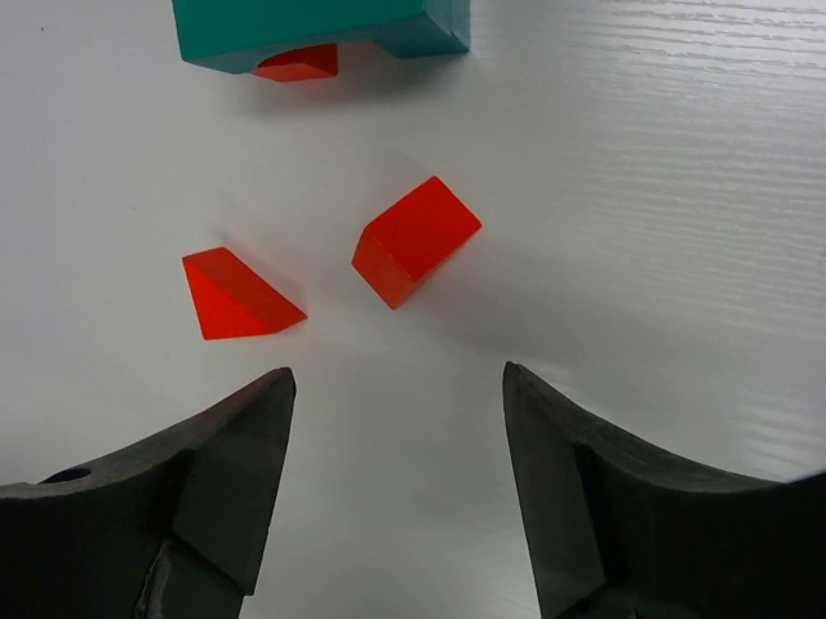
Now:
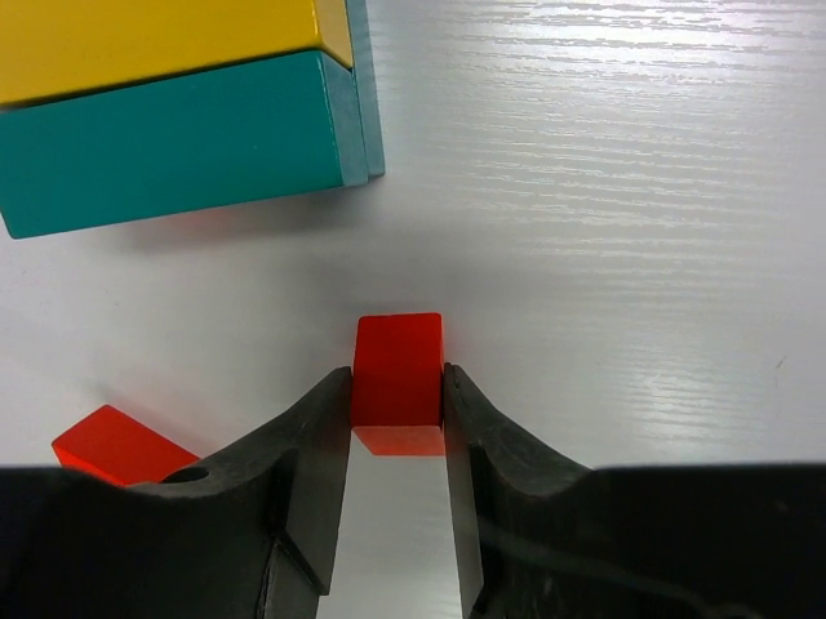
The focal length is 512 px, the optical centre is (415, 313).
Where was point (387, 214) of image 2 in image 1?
[464, 90]
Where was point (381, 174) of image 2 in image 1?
[465, 50]
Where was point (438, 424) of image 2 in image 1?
moved
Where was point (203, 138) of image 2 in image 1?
out of view
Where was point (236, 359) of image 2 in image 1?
[327, 213]
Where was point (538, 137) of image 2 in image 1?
[603, 21]
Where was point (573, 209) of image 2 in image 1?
[628, 90]
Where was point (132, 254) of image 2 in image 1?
[258, 118]
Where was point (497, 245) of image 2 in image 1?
[556, 122]
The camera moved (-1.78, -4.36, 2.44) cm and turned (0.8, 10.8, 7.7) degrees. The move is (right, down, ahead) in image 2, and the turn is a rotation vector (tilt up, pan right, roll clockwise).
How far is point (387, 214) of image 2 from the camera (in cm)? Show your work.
Match in image 1: (464, 90)
Lens distortion: small
Corrected for the turn = (464, 90) rotated by (-0.8, -10.8, -7.7) degrees = (338, 99)
Disparity in y = 99 - 214 = -115 px
Pixels from centre = 99 - 313 = -214 px
Depth = (focal length · move down - pixels from centre · move ahead) / disparity = (512 · (-4.36) - (-214) · 2.44) / (-115) = (-2232.32 - (-522.16)) / (-115) = -1710.16 / (-115) = 14.9 cm
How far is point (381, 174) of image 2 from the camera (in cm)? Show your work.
Match in image 1: (465, 50)
Lens distortion: small
Corrected for the turn = (465, 50) rotated by (-0.8, -10.8, -7.7) degrees = (333, 60)
Disparity in y = 60 - 174 = -114 px
Pixels from centre = 60 - 313 = -253 px
Depth = (focal length · move down - pixels from centre · move ahead) / disparity = (512 · (-4.36) - (-253) · 2.44) / (-114) = (-2232.32 - (-617.32)) / (-114) = -1615 / (-114) = 14.2 cm
